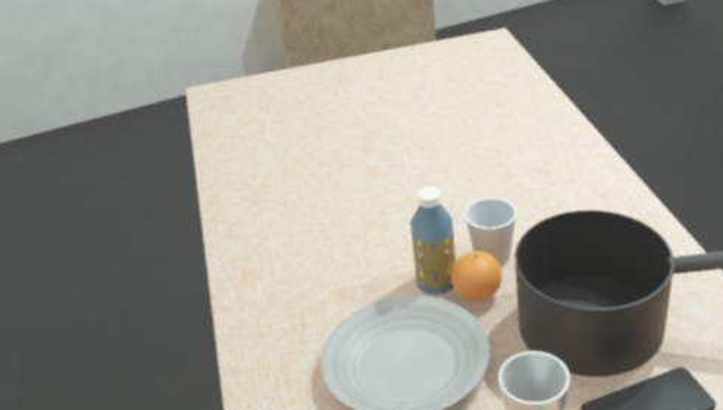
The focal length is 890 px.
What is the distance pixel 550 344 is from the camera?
110.5cm

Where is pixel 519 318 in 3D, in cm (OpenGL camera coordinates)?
(20.8, -14.9, -116.5)

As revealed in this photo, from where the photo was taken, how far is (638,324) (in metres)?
1.058

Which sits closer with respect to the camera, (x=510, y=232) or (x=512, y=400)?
(x=512, y=400)

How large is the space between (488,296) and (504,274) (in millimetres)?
77

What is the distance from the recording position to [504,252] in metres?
1.281

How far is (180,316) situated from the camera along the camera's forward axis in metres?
2.319

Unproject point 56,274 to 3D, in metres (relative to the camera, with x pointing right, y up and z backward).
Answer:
(-0.821, -0.186, -2.526)

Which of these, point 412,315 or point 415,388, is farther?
point 412,315

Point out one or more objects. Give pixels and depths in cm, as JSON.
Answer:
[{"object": "bottle", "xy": [432, 243], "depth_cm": 121.3}, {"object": "plate", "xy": [404, 357], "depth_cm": 116.9}, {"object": "cup", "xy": [491, 216], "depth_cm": 131.3}]

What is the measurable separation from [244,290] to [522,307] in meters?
0.421

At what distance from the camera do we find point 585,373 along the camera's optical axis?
3.623ft

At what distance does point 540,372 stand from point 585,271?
279mm

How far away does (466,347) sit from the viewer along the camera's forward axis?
115.9cm

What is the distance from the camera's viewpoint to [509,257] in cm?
130.3

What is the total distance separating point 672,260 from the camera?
1089mm

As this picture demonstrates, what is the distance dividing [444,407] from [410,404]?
5.0 cm
